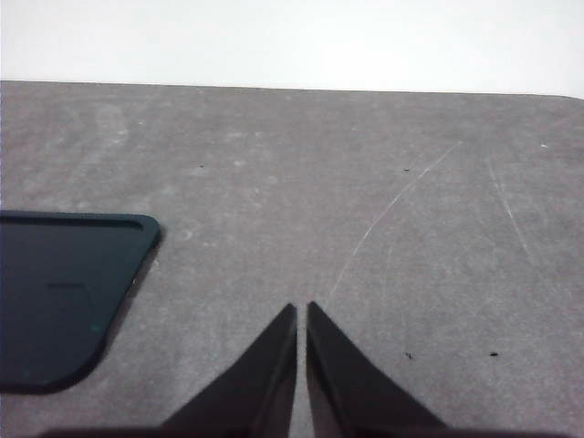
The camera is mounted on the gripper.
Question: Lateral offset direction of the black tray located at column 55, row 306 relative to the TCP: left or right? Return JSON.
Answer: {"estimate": "left"}

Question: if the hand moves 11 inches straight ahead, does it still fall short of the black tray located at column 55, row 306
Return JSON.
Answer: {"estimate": false}

